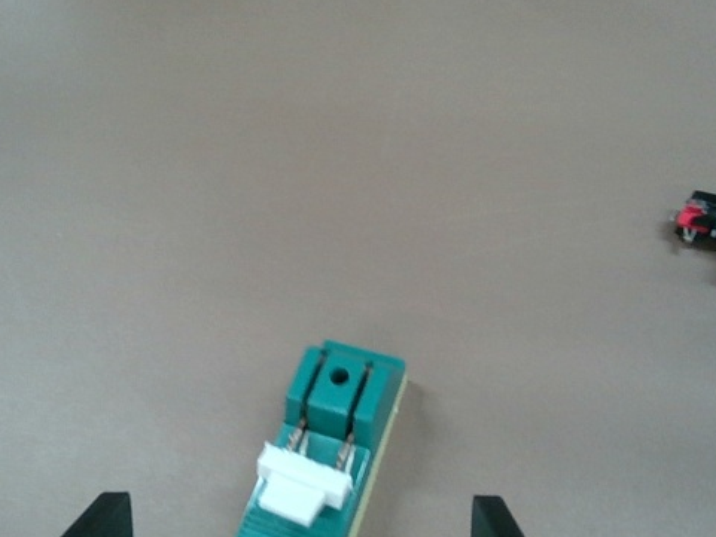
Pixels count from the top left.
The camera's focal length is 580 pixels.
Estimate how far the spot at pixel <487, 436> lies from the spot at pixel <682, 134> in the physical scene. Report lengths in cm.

25.8 cm

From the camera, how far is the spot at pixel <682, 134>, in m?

0.396 m

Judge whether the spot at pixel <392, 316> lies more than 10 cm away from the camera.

yes

